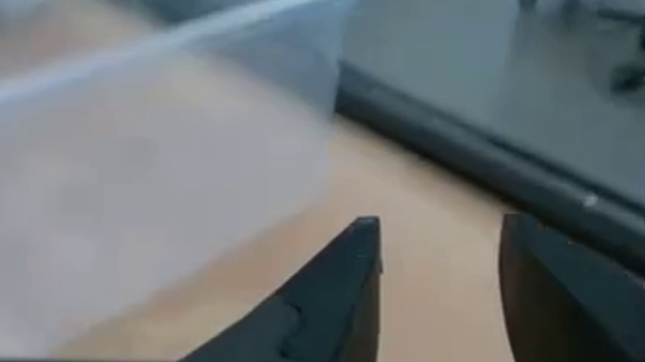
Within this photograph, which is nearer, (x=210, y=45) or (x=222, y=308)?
(x=210, y=45)

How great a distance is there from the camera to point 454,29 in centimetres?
243.6

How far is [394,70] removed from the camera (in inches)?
85.46

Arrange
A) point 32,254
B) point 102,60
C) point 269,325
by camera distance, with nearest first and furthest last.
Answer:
point 269,325 < point 102,60 < point 32,254

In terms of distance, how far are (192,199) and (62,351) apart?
9.1 centimetres

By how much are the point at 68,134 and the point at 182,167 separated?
61 millimetres

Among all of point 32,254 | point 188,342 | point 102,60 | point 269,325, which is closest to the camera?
point 269,325

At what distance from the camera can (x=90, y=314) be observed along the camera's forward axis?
1.003 feet

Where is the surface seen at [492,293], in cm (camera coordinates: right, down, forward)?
(9.0, 5.9, 31.5)

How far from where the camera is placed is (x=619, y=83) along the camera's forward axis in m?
2.076

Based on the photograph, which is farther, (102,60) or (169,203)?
(169,203)

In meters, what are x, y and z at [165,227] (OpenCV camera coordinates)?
(-0.074, 0.022, 0.299)

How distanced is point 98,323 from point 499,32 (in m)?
2.360

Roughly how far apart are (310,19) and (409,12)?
7.866ft

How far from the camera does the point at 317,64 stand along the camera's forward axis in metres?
0.294

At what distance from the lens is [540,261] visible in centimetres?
8.2

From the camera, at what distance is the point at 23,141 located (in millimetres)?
218

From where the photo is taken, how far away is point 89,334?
306 millimetres

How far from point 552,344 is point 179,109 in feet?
0.670

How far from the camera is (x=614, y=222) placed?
13.29 inches

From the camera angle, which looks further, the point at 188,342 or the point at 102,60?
the point at 188,342

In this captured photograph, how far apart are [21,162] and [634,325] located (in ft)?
0.701

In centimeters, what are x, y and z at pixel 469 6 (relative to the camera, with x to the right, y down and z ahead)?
(65.8, -77.8, 259.0)
